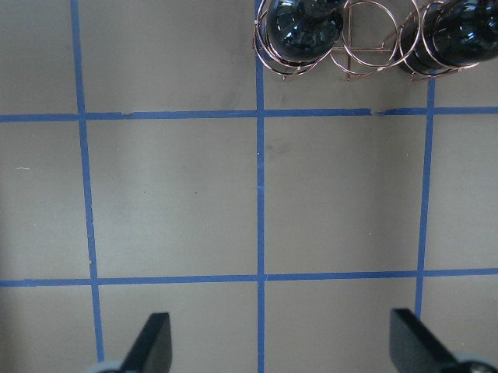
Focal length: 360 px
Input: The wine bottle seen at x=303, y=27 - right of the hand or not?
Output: Yes
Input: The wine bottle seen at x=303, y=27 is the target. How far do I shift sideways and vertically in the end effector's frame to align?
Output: 3.3 cm to the right; 18.0 cm up
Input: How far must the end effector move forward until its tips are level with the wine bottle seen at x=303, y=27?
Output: Approximately 16.4 cm
